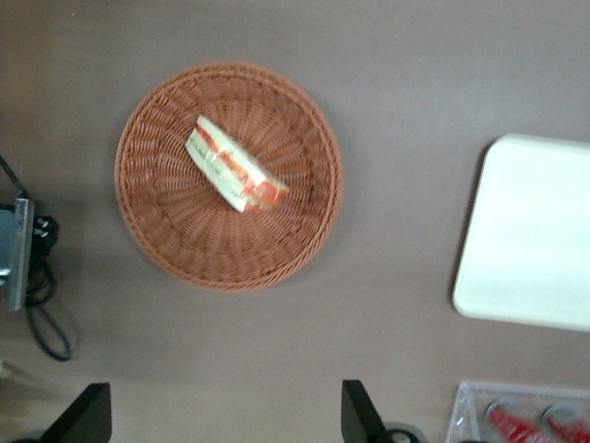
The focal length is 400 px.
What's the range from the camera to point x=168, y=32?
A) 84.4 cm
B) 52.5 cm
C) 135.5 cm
B) 52.5 cm
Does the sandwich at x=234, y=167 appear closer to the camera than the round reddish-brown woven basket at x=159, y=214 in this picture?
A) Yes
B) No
A) Yes
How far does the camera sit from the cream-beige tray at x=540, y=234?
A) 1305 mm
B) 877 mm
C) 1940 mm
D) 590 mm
D) 590 mm
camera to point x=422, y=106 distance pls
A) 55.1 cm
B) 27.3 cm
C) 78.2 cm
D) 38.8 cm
A) 55.1 cm
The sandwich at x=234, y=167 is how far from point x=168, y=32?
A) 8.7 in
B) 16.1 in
A) 8.7 in
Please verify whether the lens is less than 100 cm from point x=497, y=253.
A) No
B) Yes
B) Yes
